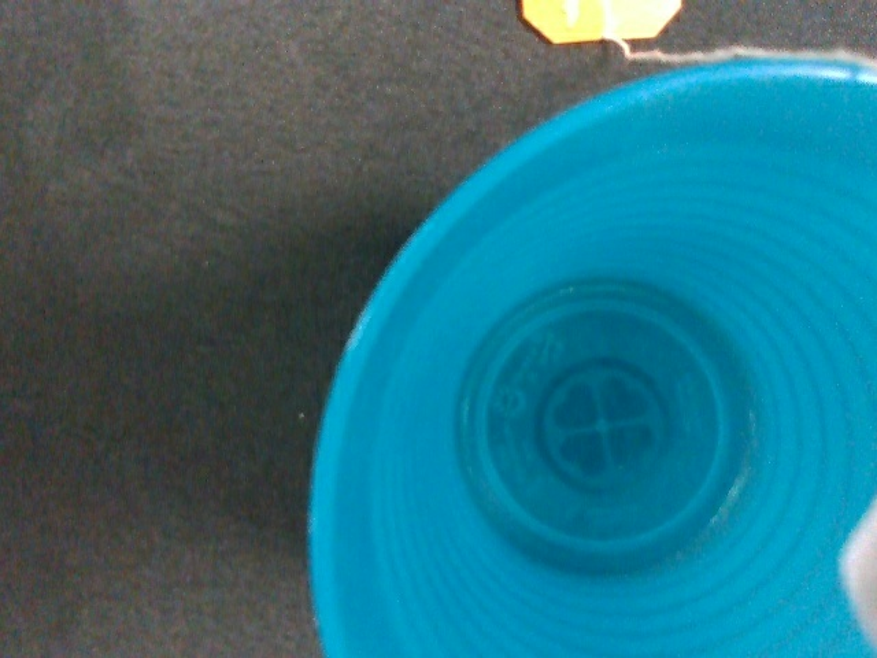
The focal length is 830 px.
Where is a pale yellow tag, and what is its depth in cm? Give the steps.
Location: (567, 21)
Opposite edges: (529, 21), (668, 21)
Size in the image = 668 - 529 = 139 px
Physical size: about 2.5 cm
Depth = focal length * physical size / size in the image = 830 * 2.5 / 139 = 14.9 cm
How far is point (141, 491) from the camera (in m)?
0.156
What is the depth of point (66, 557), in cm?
15.6
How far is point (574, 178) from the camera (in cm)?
8.2
